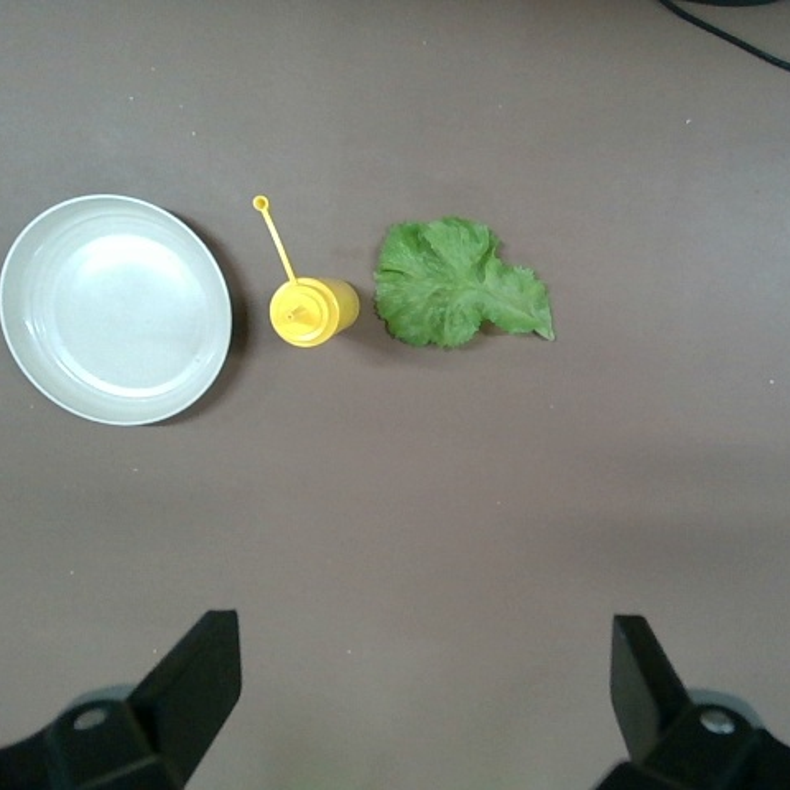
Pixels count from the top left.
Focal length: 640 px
Q: I need the distance from the fingertips to the leaf at (445,280).
A) 17.1in B) 36.6in
A: A
